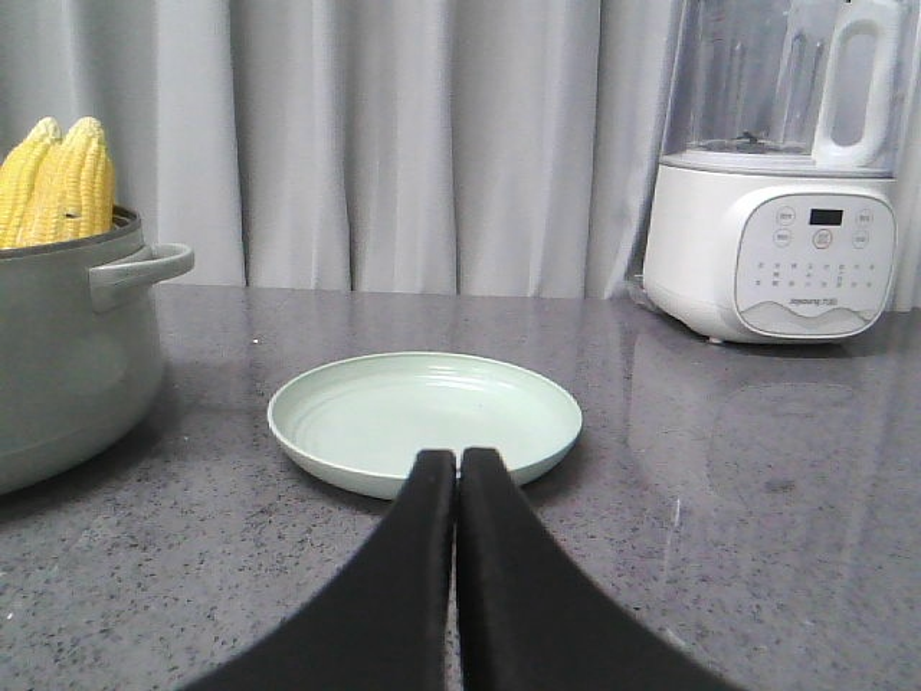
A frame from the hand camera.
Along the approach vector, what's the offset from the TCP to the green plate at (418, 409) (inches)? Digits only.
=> 13.4
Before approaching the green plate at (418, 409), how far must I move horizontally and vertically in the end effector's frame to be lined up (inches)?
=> left 1.0, down 6.4
